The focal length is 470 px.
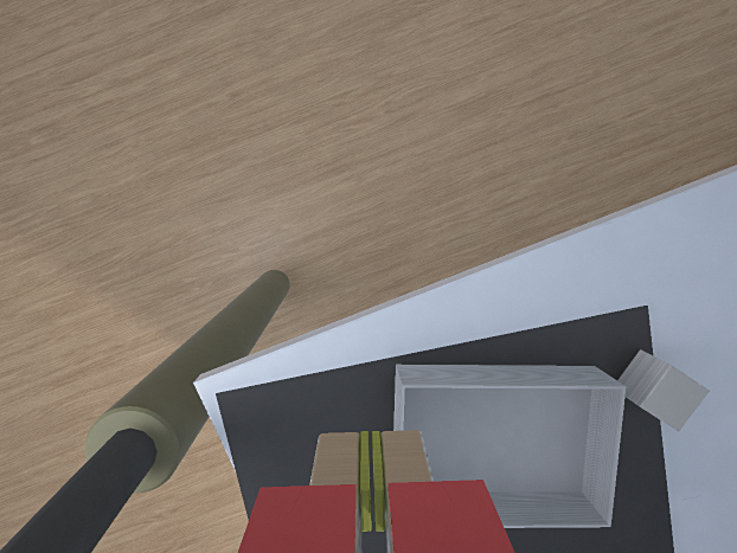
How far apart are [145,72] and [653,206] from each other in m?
1.285

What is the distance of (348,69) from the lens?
4.242 feet

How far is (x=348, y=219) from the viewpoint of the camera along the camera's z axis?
135.6 centimetres

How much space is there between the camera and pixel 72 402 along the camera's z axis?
4.590 ft

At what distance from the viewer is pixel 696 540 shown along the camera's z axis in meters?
0.526

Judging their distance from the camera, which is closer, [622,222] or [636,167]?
[622,222]

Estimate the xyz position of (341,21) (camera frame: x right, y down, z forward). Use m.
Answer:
(-0.072, -0.687, 1.273)

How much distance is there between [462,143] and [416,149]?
0.433 feet

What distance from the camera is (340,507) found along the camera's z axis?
10.5cm

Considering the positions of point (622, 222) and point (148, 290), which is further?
point (148, 290)

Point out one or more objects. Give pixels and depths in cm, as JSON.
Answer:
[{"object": "bin", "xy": [520, 436], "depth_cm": 49.0}, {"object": "block", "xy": [661, 390], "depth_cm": 44.1}]

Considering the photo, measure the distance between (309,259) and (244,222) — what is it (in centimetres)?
21.3

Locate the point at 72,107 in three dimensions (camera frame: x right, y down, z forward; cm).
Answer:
(-80.0, -45.9, 127.3)

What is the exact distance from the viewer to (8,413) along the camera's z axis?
1.395 meters

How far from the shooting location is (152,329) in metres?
1.377

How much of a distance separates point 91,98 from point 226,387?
1165 millimetres

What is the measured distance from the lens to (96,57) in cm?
125.7

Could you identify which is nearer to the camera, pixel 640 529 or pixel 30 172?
pixel 640 529
